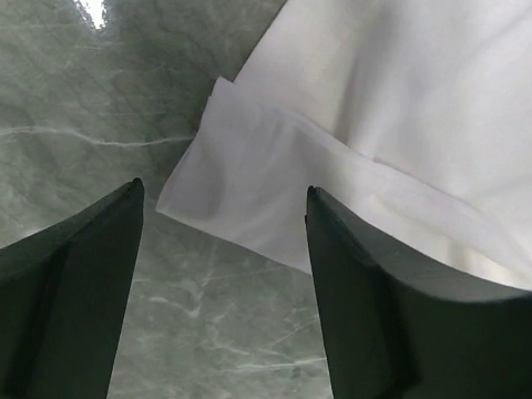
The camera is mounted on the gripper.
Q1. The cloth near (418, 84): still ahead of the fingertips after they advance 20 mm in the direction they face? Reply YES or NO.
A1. YES.

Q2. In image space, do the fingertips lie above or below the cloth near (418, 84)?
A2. Below.

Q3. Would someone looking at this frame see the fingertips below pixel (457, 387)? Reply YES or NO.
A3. NO.

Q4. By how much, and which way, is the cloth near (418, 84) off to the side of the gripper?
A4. Right: 7.2 cm.

